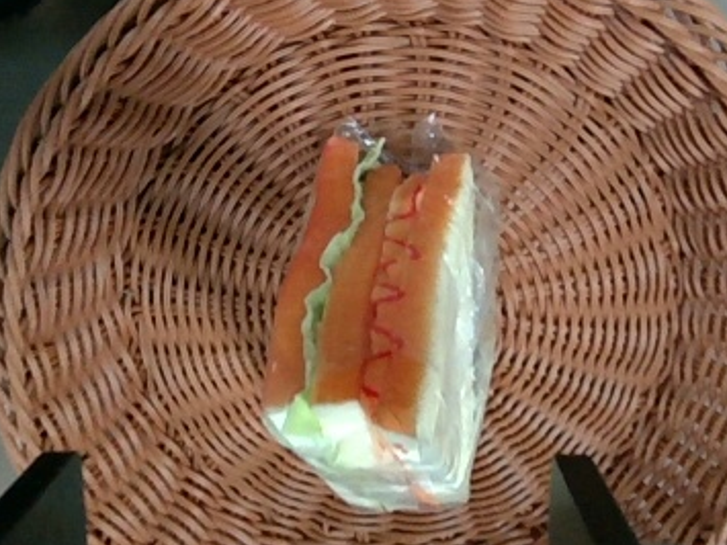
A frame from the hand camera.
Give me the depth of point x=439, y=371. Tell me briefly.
0.207 m.
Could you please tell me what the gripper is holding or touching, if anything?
The gripper doesn't appear to be holding anything, as its dark fingers are apart at the bottom edge of the view.
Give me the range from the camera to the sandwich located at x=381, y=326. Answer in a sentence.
I'd say 0.211 m.
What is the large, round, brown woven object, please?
A wicker basket
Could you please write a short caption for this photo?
Wrapped sandwiches with lettuce and a red zigzag of sauce lie in a round woven basket.
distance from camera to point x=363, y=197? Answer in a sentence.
It's about 0.256 m away.
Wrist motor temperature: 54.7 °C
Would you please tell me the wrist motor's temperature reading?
The wrist motor's temperature reading is 54.7 °C.
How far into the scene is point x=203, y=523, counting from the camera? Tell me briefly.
Estimated at 0.328 m.
